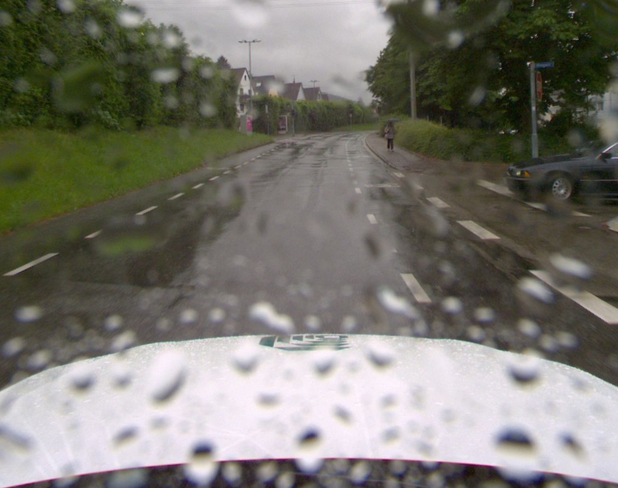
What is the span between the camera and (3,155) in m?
11.6

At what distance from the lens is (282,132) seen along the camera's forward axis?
207ft

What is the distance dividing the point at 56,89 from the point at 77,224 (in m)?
8.66

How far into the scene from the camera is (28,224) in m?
8.91

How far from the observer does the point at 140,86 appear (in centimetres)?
2125

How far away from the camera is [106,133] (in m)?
19.1

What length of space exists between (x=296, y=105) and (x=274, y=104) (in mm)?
12881

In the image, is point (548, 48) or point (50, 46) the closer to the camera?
point (50, 46)

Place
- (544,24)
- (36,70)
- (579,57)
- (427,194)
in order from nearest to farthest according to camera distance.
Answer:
(427,194) → (36,70) → (544,24) → (579,57)

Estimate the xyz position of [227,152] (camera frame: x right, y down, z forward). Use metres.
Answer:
(-3.96, -4.41, 25.84)

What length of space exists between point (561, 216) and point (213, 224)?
5660 mm

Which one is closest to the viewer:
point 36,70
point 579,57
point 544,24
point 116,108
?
point 36,70

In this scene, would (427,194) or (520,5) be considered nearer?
(427,194)

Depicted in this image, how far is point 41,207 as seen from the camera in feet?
31.2

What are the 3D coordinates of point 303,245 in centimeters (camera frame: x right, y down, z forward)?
(-8, -2, 721)

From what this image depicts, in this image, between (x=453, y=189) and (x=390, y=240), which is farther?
(x=453, y=189)

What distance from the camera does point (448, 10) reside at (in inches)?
686

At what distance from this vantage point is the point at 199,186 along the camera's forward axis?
47.4ft

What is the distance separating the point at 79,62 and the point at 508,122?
16.4 metres

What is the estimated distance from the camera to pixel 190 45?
27.5 m

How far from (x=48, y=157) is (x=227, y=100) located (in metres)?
29.0

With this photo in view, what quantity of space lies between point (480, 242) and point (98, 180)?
937cm

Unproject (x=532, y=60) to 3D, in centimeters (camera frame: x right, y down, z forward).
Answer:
(739, -598, 1731)
